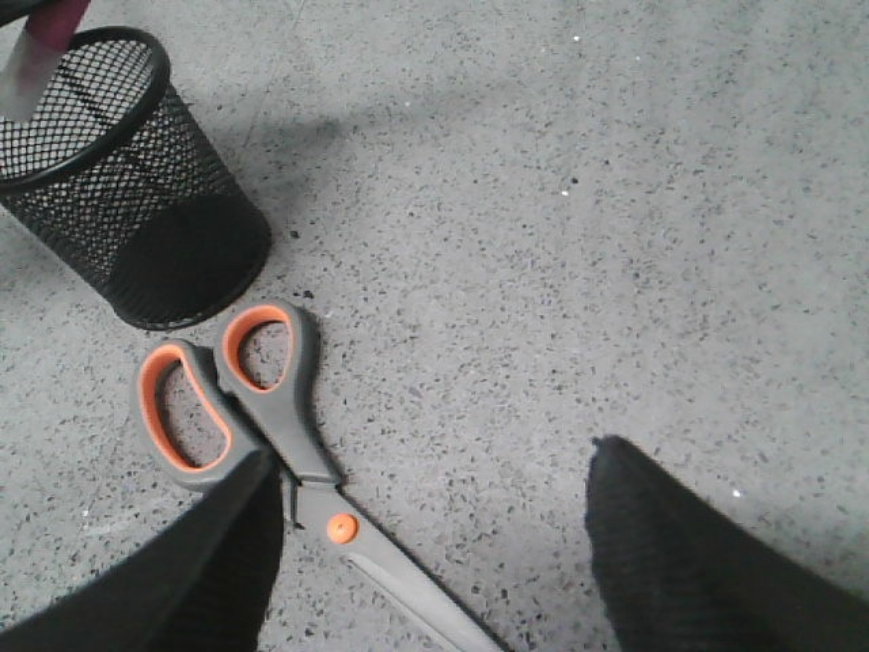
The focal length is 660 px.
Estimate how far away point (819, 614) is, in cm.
6.4
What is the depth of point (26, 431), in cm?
28.9
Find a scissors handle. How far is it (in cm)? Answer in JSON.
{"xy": [177, 352], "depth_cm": 27.9}
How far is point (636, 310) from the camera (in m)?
0.255
